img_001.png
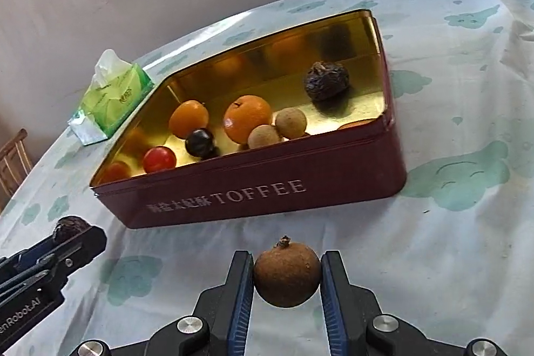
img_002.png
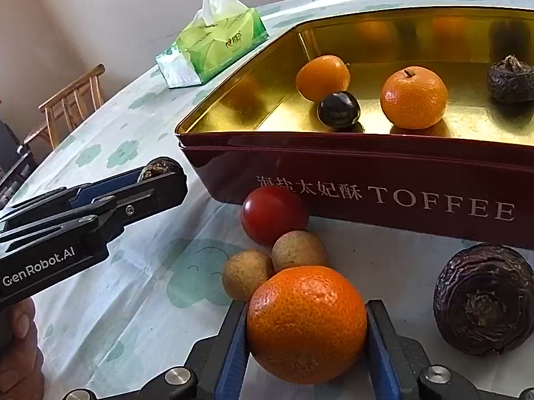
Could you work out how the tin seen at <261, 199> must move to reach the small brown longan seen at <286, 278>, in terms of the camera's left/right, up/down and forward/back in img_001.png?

1.5 cm right, 2.1 cm down, 9.0 cm back

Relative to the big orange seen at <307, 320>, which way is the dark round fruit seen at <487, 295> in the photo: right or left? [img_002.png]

right

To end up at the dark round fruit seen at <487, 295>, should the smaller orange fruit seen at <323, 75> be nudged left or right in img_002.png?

right

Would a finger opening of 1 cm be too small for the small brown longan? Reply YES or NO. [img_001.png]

YES

